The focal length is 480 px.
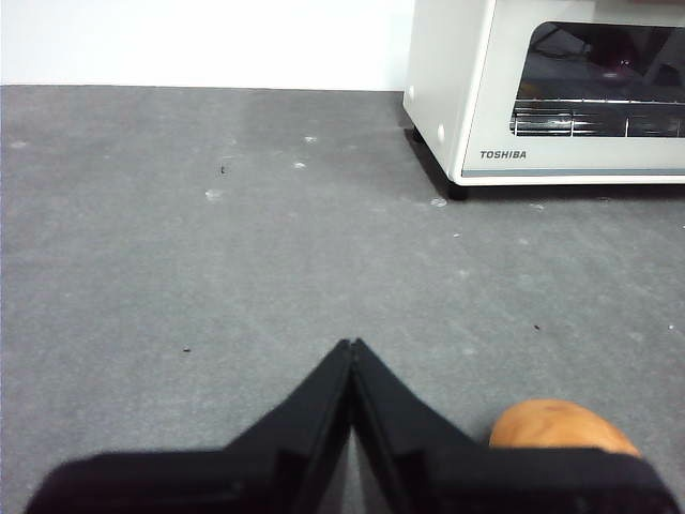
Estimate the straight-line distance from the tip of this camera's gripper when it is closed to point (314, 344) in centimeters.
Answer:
17.7

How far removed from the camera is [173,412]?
252 mm

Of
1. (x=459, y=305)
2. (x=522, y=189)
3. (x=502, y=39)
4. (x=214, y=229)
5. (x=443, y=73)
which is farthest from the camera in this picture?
(x=522, y=189)

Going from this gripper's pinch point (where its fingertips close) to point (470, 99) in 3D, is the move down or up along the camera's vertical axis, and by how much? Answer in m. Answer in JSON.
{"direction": "up", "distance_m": 0.155}

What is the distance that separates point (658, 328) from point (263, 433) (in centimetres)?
33.0

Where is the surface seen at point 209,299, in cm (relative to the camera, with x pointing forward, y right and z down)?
(32.5, -9.4, 2.8)

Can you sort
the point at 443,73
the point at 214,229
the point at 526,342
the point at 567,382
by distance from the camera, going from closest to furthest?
1. the point at 567,382
2. the point at 526,342
3. the point at 214,229
4. the point at 443,73

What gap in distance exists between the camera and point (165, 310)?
31.5 centimetres

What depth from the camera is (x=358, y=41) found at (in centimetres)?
70.8

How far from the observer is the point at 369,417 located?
9.2 cm

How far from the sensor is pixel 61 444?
0.767 feet

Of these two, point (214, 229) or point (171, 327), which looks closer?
point (171, 327)

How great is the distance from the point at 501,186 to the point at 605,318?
19.5 cm

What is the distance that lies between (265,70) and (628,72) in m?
0.487

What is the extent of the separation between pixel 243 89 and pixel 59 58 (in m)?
0.242

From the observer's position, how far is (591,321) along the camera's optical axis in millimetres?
329

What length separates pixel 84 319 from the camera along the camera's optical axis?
0.995 ft

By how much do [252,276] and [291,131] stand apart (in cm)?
29.0

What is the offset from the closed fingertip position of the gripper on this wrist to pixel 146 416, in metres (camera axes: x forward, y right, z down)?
(0.126, -0.105, 0.051)

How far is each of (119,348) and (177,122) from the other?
1.223 ft

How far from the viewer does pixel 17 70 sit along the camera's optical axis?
25.59 inches

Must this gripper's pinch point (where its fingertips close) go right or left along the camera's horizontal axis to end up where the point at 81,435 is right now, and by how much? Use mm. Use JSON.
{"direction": "left", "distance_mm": 132}

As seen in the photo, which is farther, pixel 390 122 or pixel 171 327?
pixel 390 122

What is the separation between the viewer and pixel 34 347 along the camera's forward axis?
0.283 metres

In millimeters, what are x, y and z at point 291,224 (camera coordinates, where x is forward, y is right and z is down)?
(410, -50, -28)

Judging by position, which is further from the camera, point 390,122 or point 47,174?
point 390,122

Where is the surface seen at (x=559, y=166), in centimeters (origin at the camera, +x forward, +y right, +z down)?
(43.0, 18.4, -8.0)
